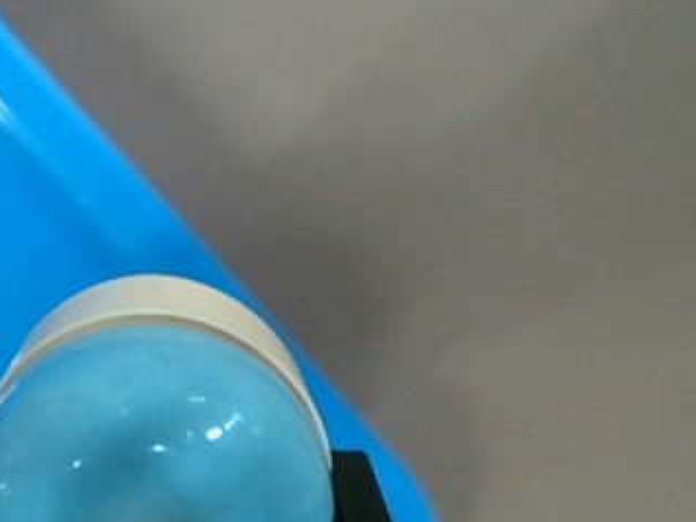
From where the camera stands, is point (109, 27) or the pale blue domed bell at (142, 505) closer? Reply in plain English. Closer: the pale blue domed bell at (142, 505)
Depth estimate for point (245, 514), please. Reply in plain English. 12.3 cm from the camera.
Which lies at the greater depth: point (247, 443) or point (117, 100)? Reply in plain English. The farther one is point (117, 100).
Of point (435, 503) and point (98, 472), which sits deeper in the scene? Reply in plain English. Point (435, 503), it's more distant.
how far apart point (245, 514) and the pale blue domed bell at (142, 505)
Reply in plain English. Estimated: 1.5 cm.
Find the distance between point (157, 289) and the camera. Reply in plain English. Roughly 14.3 cm from the viewpoint.
